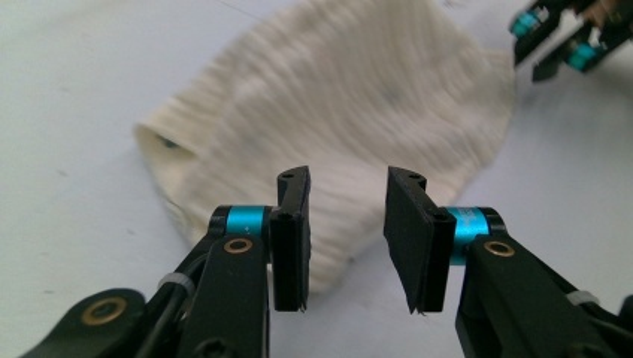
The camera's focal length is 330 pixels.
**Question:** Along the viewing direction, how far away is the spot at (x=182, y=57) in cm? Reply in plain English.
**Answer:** About 24.3 cm from the camera.

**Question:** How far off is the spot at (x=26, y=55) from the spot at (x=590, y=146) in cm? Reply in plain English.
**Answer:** About 40.9 cm apart.

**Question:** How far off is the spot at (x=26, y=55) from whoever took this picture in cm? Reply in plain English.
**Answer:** I'd estimate 22.6 cm.

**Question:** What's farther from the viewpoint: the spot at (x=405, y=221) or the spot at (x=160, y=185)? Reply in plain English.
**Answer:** The spot at (x=160, y=185) is more distant.

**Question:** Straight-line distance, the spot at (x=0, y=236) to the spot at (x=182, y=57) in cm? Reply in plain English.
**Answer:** My estimate is 15.7 cm.

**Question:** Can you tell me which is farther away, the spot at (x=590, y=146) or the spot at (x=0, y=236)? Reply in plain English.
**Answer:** The spot at (x=590, y=146), I'd say.

